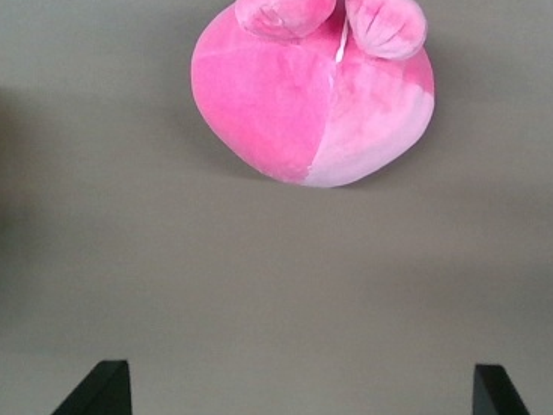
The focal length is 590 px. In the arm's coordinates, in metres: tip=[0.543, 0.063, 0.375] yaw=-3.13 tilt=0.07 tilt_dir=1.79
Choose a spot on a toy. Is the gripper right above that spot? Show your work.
Toy: at (311, 73)
Going straight down, the gripper lands at: (323, 182)
Error right in the image ≈ -0.006 m
Error up in the image ≈ 0.080 m
Image right, in the arm's axes = (cos(yaw), sin(yaw)) = (cos(-3.13), sin(-3.13)) = (-1.000, -0.012)
Image up, in the arm's axes = (-sin(yaw), cos(yaw)) = (0.012, -1.000)
Move = error right · image right + error up · image up = -0.006 · (-1.000, -0.012) + 0.080 · (0.012, -1.000) = (0.007, -0.080) m
Target = tip + move = (0.543, 0.063) + (0.007, -0.080) = (0.550, -0.017) m
Distance to move = √(0.007² + (-0.080)²) = 0.080 m
Lined up (within 0.02 m)? 0.080 ≥ 0.02, so no
